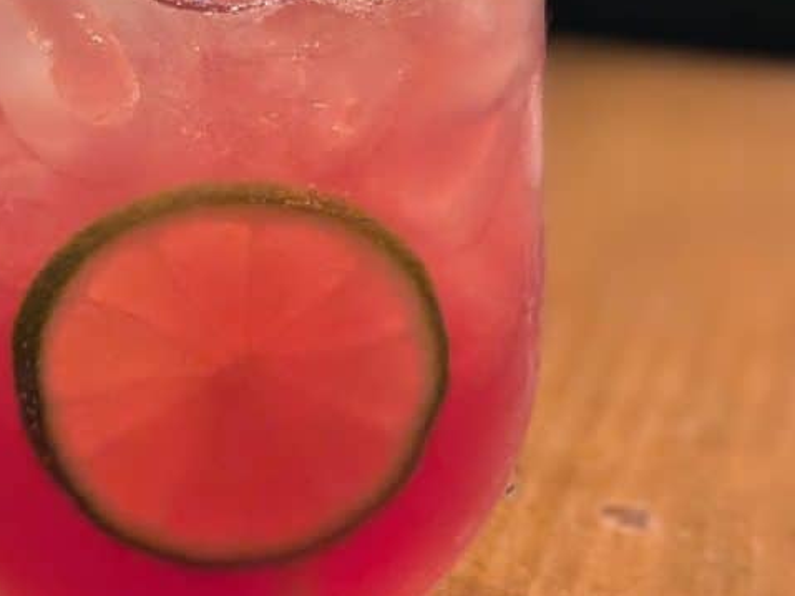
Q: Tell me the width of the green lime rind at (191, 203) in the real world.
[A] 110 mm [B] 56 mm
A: B
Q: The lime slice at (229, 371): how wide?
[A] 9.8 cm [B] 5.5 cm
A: B
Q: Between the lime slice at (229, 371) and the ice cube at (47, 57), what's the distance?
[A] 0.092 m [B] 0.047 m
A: B
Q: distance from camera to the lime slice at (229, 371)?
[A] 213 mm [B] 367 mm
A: B
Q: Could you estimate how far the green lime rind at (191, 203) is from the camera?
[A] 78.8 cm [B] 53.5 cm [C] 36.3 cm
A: C
